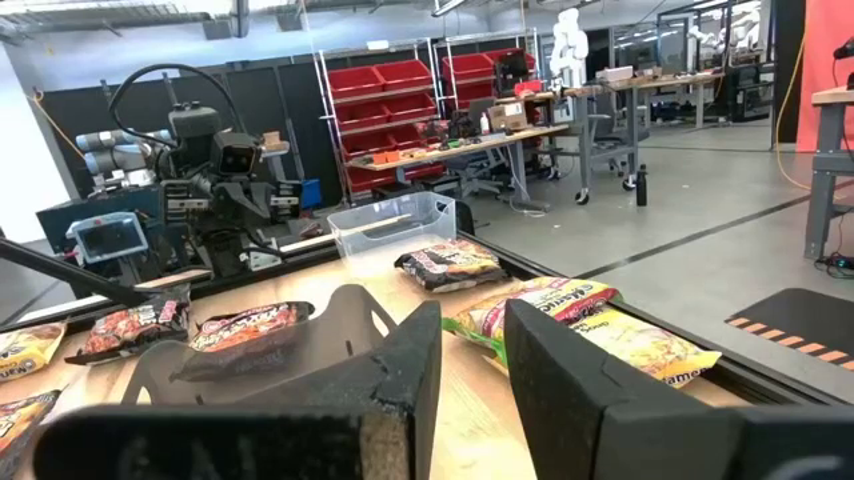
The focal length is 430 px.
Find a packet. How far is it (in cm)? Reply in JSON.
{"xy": [451, 266], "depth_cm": 56.0}
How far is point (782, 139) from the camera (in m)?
4.272
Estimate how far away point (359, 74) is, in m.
4.259
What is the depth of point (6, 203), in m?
3.893
